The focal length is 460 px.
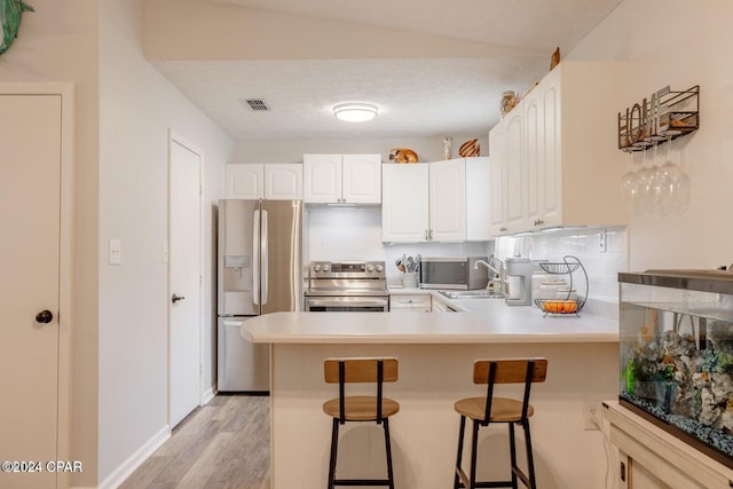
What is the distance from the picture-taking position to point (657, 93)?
190 cm

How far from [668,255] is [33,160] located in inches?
124

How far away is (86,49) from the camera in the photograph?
8.07 feet

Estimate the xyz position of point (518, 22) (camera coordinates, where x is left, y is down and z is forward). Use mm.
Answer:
(-884, -1295, 2689)

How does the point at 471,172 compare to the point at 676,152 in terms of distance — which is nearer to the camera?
the point at 676,152

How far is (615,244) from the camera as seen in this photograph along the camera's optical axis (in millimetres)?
2449

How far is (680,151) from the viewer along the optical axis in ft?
6.44

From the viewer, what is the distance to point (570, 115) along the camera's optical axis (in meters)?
2.34

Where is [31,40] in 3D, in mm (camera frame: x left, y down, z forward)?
(1794, -1092, 2471)

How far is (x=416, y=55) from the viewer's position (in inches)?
119

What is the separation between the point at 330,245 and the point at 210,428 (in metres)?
2.31

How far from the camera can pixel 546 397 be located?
91.1 inches

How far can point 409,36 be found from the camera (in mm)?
3010

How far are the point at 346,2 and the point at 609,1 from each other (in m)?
1.45

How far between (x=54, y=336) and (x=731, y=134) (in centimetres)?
319

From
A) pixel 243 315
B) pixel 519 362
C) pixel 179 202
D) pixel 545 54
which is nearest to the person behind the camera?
pixel 519 362

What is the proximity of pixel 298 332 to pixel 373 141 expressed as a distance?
3.42 m

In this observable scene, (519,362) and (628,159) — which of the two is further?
(628,159)

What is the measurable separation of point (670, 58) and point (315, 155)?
10.9 feet

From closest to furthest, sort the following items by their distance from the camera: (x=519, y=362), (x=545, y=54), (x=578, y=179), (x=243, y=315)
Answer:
(x=519, y=362)
(x=578, y=179)
(x=545, y=54)
(x=243, y=315)

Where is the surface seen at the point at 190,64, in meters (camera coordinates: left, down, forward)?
(1.17, -1.20, 3.07)

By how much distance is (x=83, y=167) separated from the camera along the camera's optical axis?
246cm
